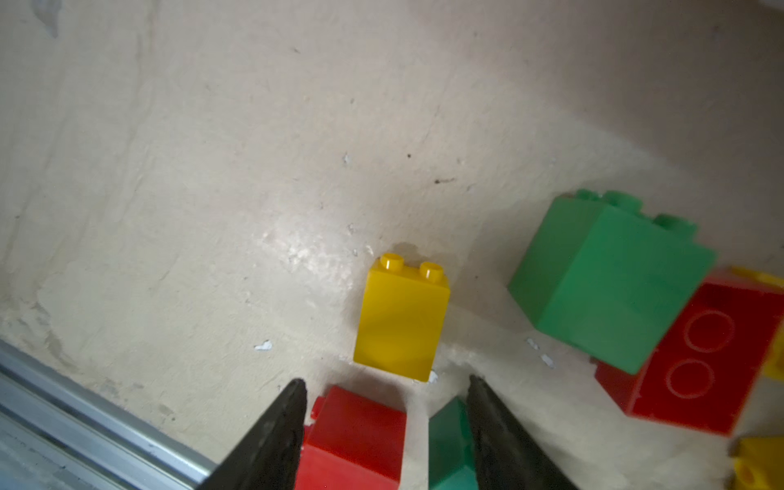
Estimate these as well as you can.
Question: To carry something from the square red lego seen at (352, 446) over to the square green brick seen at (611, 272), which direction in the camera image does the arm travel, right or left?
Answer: right

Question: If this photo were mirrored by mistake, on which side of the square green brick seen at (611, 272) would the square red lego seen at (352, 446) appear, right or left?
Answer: right

